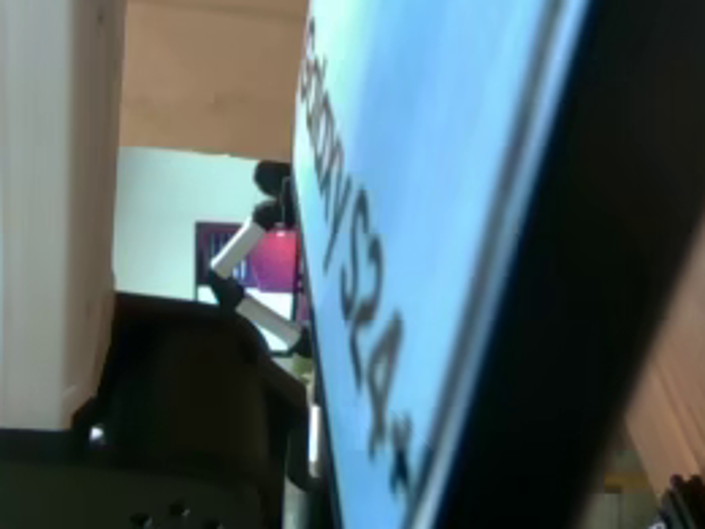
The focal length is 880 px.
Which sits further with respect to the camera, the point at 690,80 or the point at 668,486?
the point at 668,486

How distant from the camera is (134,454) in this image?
0.282 m

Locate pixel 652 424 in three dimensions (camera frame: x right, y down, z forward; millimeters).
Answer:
(226, 121, 666)

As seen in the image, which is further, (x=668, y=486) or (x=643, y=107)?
(x=668, y=486)

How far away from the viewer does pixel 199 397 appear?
30.9 cm

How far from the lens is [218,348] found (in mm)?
329

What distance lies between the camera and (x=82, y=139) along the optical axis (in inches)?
8.93

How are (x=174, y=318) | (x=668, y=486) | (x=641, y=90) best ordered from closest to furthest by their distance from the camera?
(x=641, y=90) → (x=174, y=318) → (x=668, y=486)

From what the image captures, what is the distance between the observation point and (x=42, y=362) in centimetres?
26.1

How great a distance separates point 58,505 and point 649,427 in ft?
1.669

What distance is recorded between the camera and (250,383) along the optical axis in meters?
0.330

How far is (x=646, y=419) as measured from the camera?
676mm

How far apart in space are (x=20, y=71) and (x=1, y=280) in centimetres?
6.4

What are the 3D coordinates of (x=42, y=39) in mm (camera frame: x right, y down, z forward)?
(-74, -53, 208)

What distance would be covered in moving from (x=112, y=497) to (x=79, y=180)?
0.350 ft

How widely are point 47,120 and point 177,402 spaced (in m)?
0.119

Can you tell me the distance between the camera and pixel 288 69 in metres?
0.890

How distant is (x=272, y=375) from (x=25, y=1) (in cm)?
18.4

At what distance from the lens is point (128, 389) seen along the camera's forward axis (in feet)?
0.985

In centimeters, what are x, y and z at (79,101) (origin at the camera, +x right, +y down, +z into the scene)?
(-6.8, -4.1, 22.0)

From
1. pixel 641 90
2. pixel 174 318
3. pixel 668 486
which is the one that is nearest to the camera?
pixel 641 90

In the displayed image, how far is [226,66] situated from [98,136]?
67.8 centimetres

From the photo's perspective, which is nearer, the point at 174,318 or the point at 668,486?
the point at 174,318
